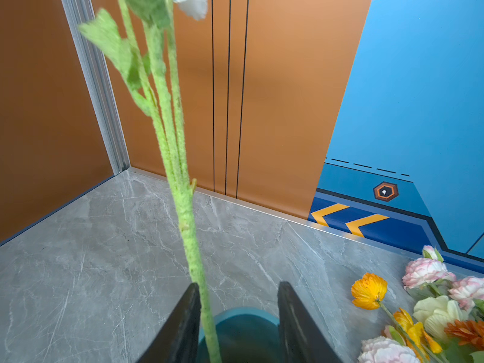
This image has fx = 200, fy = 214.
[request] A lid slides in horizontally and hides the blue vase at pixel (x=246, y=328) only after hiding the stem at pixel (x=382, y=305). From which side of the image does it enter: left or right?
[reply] right
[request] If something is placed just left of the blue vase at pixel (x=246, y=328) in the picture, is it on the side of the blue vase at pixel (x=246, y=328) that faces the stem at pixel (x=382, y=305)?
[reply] no
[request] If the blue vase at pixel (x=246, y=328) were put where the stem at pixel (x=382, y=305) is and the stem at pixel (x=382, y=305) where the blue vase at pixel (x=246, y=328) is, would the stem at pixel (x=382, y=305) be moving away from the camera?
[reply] no
